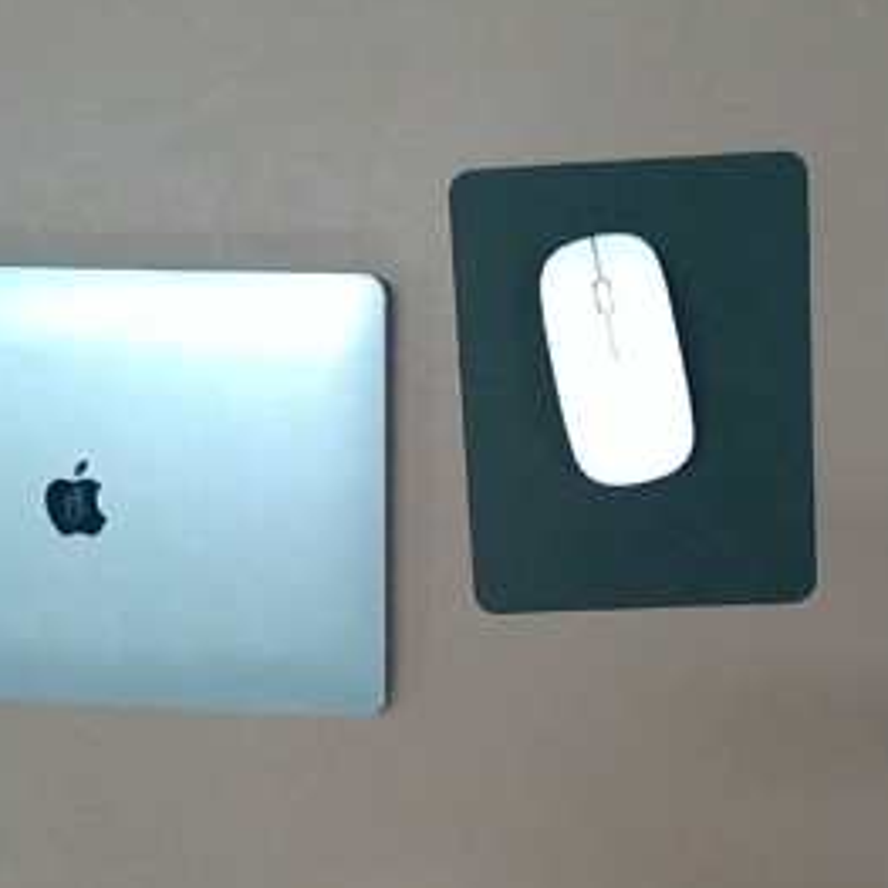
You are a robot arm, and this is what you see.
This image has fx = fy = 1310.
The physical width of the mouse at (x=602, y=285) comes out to 6 centimetres.
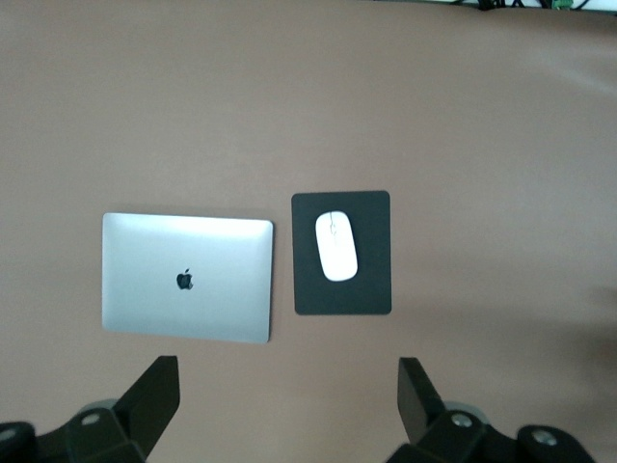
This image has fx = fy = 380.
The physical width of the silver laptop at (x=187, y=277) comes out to 21 centimetres.
